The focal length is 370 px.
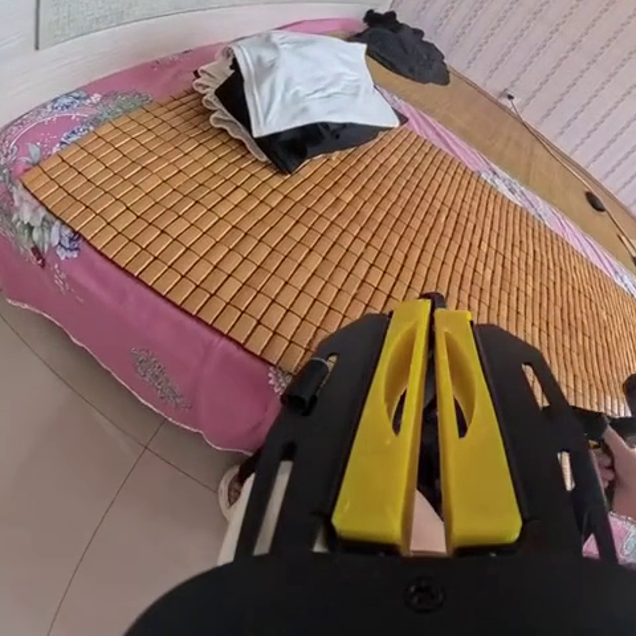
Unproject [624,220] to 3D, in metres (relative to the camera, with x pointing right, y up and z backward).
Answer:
(1.689, 0.560, -1.571)

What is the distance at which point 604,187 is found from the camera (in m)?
1.78

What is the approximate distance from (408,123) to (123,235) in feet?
3.07

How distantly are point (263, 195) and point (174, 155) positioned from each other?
187mm

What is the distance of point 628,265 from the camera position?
4.071 feet

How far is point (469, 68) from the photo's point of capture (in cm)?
179.3

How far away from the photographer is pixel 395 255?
0.72 metres

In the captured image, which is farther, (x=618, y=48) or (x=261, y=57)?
(x=618, y=48)

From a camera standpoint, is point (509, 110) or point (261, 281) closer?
point (261, 281)

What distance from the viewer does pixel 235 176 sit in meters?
0.68

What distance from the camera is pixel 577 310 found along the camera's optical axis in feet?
2.86

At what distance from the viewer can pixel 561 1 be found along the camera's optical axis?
1.27m

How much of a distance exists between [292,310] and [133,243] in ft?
0.85

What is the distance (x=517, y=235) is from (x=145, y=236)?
939 mm

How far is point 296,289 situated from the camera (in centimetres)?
59.4

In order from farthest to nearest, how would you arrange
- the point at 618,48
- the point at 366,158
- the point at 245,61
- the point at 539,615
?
1. the point at 618,48
2. the point at 366,158
3. the point at 245,61
4. the point at 539,615

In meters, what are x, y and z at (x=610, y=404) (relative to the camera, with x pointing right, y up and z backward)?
(0.692, -0.229, -0.707)

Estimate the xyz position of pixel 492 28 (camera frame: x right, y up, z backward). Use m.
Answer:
(0.857, 1.661, -1.571)

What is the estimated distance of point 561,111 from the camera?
66.68 inches

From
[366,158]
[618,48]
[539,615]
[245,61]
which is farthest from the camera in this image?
[618,48]

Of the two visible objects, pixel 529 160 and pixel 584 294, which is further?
pixel 529 160

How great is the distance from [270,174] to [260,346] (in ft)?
1.21

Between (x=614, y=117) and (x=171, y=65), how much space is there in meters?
2.29
